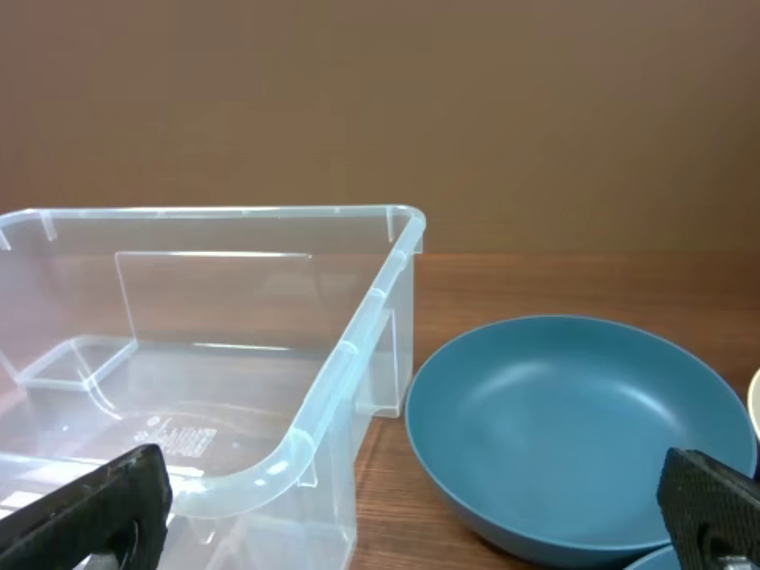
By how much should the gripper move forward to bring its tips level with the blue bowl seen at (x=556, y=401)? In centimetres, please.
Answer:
24.4
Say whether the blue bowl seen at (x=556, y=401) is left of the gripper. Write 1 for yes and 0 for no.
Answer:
0
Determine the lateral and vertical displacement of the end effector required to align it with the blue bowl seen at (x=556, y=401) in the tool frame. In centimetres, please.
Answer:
right by 9.5, then down by 17.0
